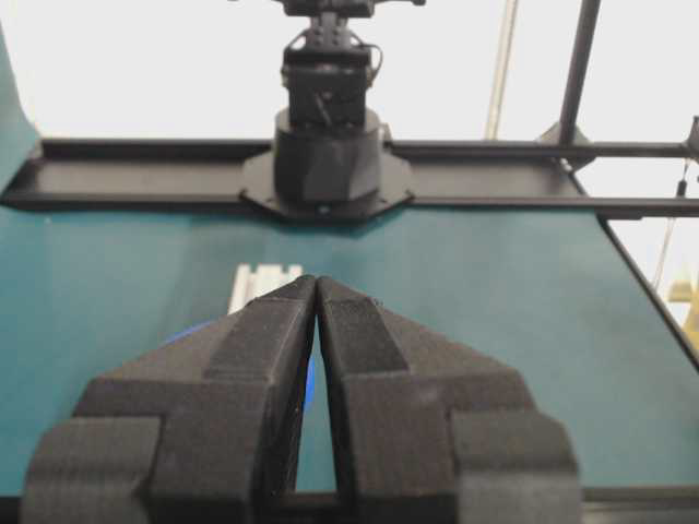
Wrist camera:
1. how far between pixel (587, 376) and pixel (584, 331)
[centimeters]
approximately 5.8cm
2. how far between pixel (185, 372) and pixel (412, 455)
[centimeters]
approximately 3.5cm
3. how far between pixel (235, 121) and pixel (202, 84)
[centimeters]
approximately 7.8cm
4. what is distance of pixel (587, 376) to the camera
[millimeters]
approximately 542mm
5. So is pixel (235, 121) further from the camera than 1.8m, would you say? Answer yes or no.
no
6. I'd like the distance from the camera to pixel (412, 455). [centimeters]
approximately 8.4cm
